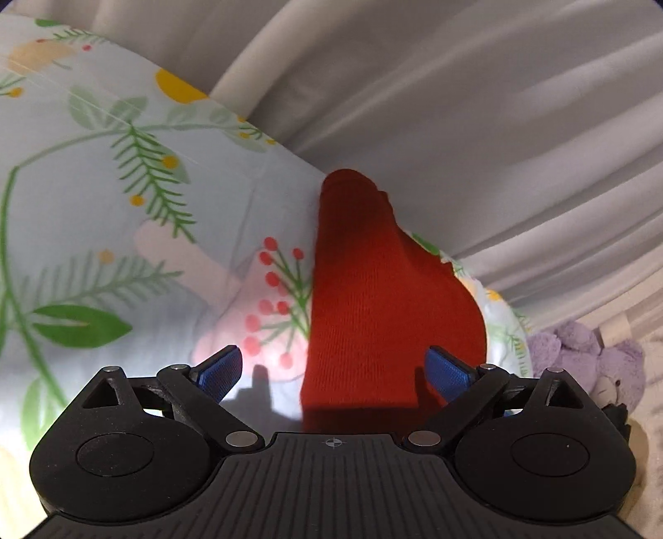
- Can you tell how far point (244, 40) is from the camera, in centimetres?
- Somewhere near 23.7 cm.
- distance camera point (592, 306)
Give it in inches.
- That's 22.1 in.
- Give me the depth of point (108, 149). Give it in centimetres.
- That's 16.5 cm.
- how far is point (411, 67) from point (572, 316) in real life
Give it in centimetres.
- Just about 67.9 cm.
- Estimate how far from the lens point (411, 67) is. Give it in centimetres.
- Its depth is about 27.1 cm.
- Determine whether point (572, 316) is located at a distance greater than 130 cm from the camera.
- no
